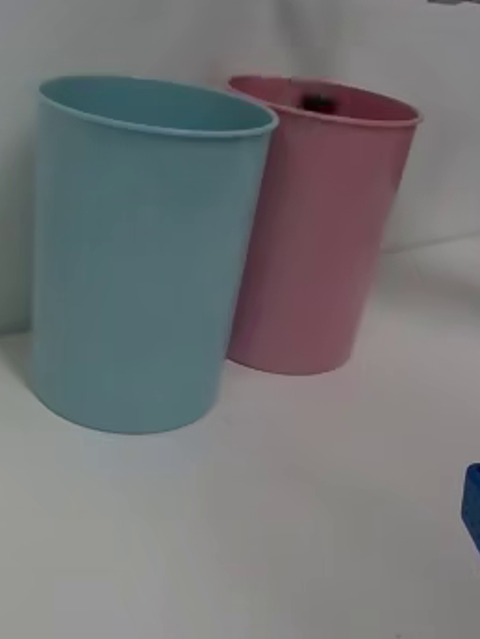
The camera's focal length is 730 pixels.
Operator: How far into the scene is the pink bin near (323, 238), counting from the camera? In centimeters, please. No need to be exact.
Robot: roughly 54 centimeters
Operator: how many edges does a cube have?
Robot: a cube has 12 edges.
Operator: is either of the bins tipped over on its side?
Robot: no, both are upright
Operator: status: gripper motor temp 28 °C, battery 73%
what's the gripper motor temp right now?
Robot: 28 °C
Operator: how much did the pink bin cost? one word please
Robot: unknown
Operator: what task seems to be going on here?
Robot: maybe sorting things into bins
